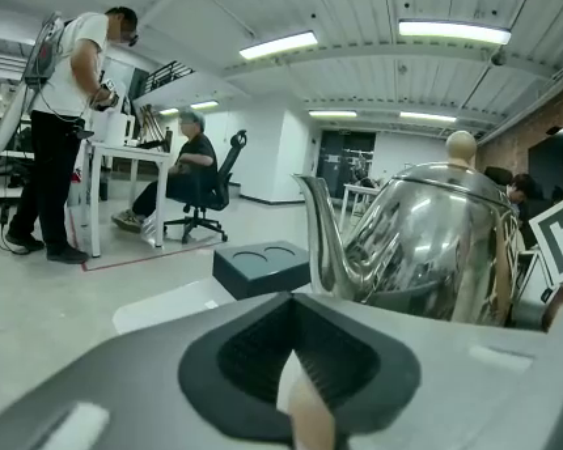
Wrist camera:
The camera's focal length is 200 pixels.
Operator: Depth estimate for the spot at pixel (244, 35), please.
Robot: 222.4 cm, roughly.
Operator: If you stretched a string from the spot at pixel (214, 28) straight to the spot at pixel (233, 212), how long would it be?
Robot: It comes to 302.8 cm.
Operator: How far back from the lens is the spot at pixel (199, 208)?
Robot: 187.1 cm or so.
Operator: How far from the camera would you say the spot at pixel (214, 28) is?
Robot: Estimated at 204.5 cm.
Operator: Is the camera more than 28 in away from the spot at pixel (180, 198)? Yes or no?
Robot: yes
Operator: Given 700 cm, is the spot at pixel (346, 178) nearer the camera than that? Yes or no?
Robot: yes
